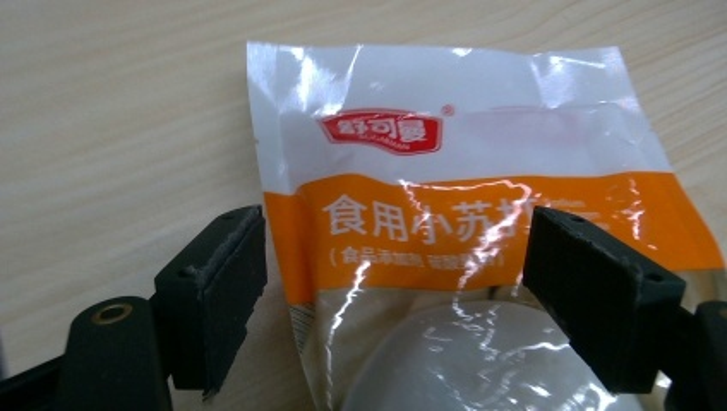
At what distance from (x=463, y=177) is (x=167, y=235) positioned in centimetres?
10.3

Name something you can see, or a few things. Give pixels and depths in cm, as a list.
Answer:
- orange-and-white pouch [463,213]: 11.1 cm

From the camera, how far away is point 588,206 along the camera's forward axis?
0.419 feet

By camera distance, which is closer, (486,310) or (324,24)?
(486,310)

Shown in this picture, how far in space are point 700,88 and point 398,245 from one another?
0.192 m

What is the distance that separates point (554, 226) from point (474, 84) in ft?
0.296

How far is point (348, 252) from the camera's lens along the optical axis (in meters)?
0.098

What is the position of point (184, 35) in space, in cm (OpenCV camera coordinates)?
(-7.8, -7.4, 16.0)

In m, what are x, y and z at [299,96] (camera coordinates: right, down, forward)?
(-0.025, -0.042, 0.143)

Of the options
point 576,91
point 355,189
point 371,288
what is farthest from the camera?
point 576,91

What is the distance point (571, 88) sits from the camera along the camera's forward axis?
0.548ft

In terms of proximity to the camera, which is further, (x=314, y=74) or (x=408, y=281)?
(x=314, y=74)

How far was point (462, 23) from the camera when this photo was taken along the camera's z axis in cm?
18.1

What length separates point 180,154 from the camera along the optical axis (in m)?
0.140

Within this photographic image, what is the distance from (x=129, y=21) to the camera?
0.159 m

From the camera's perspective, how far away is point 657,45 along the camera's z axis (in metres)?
0.192

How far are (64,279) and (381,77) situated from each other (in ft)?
0.434

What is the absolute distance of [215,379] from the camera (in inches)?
2.70
